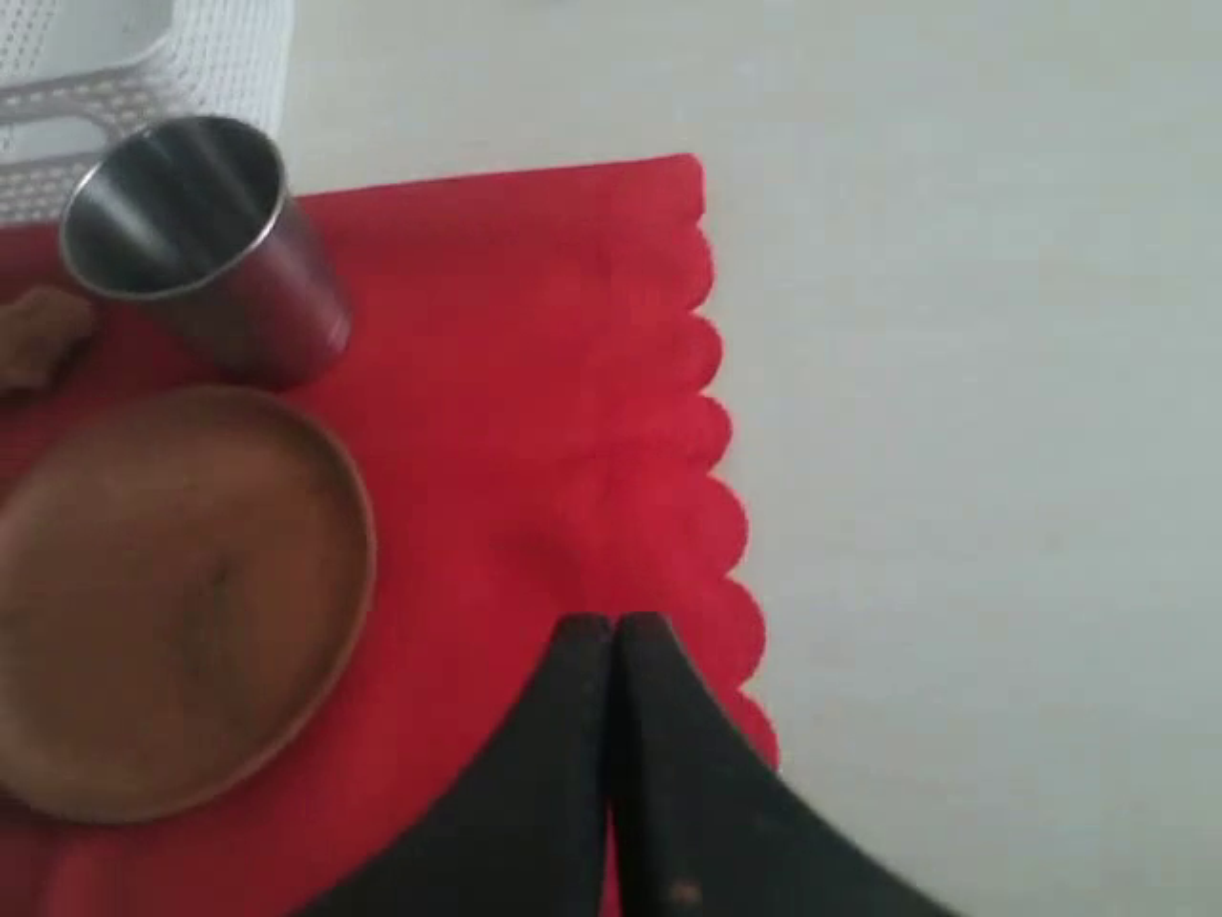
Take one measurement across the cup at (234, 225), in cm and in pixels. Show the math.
Real size ~ 6.7 cm
Edges: (172, 330), (278, 153)
Size in pixels = sqrt((278 - 172)**2 + (330 - 153)**2) = 206 px
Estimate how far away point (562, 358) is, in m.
0.345
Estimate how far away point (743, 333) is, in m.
0.350
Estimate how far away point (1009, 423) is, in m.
0.318
